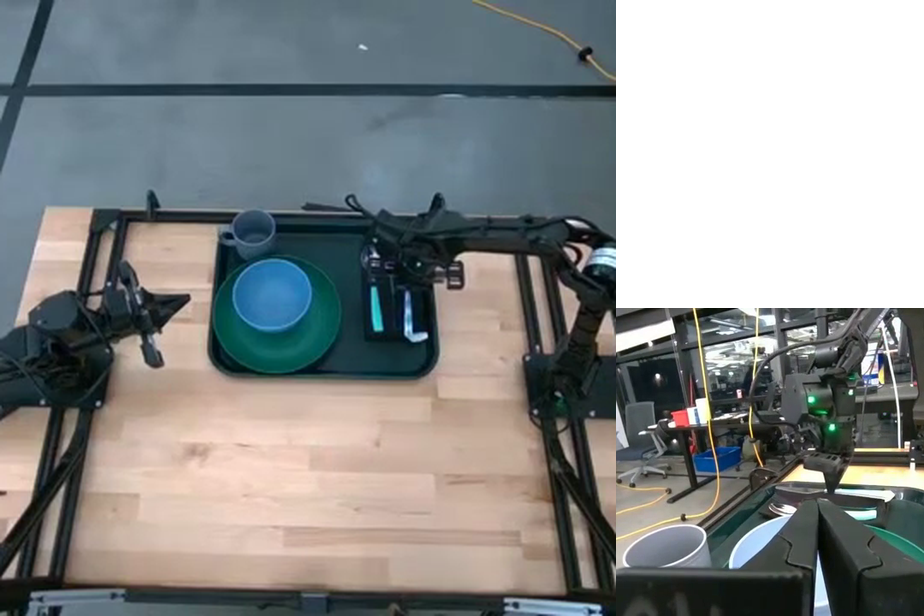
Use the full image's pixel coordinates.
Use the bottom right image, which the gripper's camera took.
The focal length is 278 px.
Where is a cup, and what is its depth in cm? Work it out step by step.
Location: (670, 547)
Opposite edges: (630, 545), (708, 545)
Apparent size = 708 - 630 = 78 px
Actual size ≈ 9.2 cm
Distance = focal length * actual size / apparent size = 278 * 9.2 / 78 = 32.8 cm
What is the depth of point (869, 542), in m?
0.069
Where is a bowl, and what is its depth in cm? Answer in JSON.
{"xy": [751, 545], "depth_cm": 32.7}
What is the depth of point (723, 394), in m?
4.068
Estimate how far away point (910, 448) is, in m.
0.770
